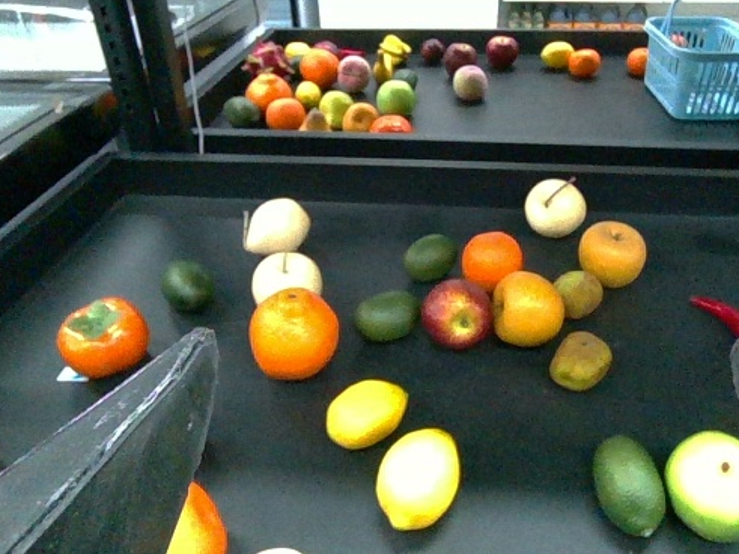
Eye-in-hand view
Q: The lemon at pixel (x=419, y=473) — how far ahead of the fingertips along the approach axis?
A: roughly 0.252 meters
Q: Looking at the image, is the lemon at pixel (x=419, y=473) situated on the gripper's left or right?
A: left
